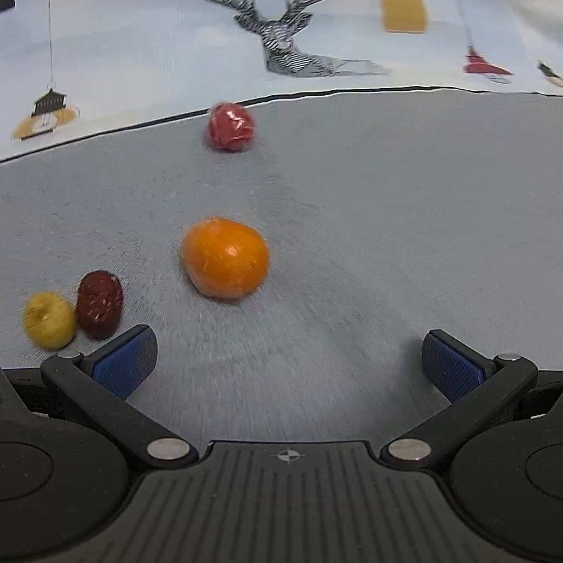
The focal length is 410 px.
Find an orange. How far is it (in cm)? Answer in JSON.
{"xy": [224, 259], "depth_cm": 16.7}
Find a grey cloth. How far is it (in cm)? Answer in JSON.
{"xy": [404, 196], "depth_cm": 23.3}
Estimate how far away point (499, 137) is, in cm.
29.9
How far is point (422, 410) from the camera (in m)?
0.138
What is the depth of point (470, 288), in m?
0.182
